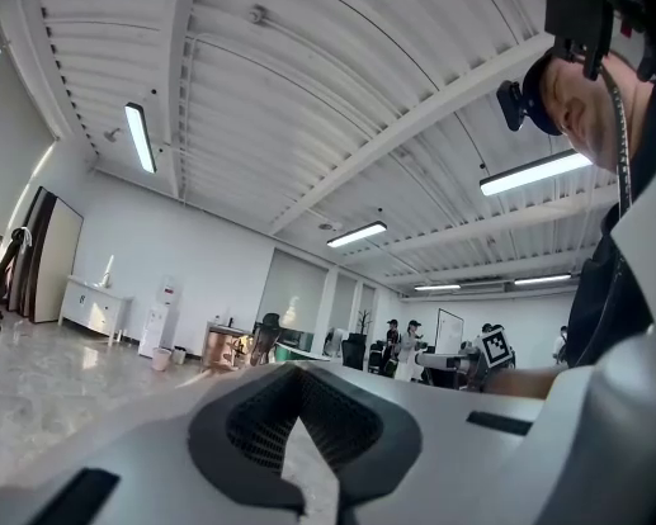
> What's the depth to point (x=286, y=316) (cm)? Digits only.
413
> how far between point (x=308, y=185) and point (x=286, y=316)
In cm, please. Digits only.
285
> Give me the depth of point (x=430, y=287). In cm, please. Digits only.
463
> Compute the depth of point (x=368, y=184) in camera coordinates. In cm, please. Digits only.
242
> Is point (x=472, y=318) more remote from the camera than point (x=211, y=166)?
yes
